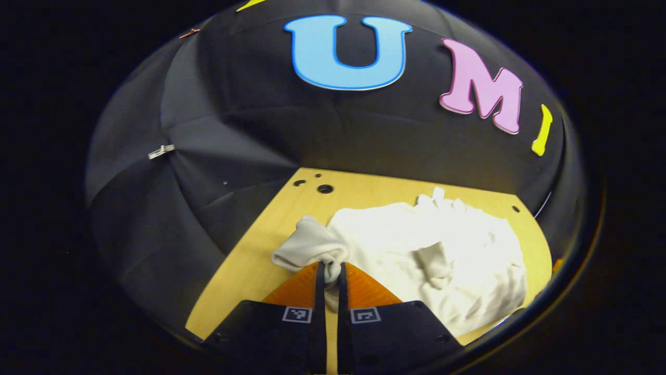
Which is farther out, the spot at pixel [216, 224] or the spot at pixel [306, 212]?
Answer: The spot at pixel [216, 224]
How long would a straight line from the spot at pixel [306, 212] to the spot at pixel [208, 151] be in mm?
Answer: Around 427 mm
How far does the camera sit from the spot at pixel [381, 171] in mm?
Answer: Around 562 mm
